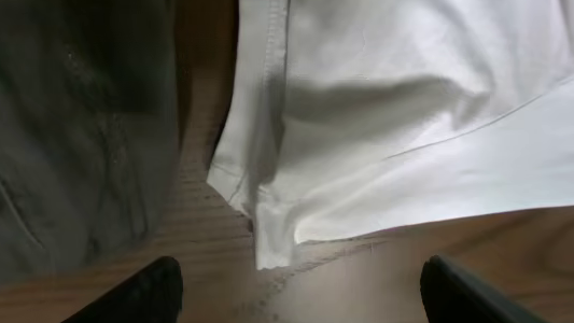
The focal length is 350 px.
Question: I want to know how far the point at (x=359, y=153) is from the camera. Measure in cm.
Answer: 20.2

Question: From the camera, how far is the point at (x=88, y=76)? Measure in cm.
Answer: 11.8

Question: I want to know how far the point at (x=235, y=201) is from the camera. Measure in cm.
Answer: 20.6

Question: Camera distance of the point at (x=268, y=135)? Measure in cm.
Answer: 19.3

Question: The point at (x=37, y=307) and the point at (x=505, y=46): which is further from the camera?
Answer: point at (x=37, y=307)

